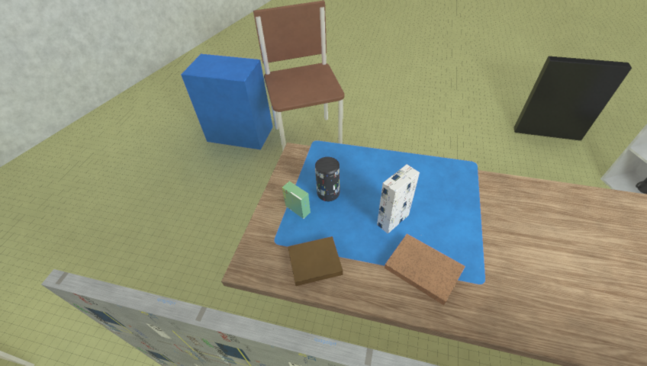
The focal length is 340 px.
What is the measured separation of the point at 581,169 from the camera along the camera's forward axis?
2.191 m

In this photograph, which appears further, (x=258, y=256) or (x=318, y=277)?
(x=258, y=256)

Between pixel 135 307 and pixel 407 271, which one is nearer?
pixel 135 307

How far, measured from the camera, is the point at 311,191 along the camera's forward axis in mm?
1011

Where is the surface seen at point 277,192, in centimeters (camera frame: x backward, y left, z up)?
(-101.5, 13.6, -2.8)

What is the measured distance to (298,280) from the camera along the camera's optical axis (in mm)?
802

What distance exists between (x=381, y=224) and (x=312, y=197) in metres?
0.216

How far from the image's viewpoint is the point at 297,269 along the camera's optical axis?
82.2cm

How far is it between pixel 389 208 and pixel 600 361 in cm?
51.4

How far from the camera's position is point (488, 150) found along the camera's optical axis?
2337mm

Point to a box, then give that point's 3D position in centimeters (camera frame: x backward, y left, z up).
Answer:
(314, 261), at (-83.5, 2.1, -19.0)

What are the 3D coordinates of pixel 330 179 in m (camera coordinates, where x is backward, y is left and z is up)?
(-0.910, -0.019, 0.009)

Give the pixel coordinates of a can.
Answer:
(327, 178)

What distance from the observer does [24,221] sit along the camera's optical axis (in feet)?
6.831

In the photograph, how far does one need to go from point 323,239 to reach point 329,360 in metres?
0.544

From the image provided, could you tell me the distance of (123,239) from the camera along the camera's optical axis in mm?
1967

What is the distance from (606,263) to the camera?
0.827 metres

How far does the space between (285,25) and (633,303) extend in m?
1.981

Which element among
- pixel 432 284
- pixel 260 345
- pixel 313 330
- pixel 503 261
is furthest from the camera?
pixel 313 330
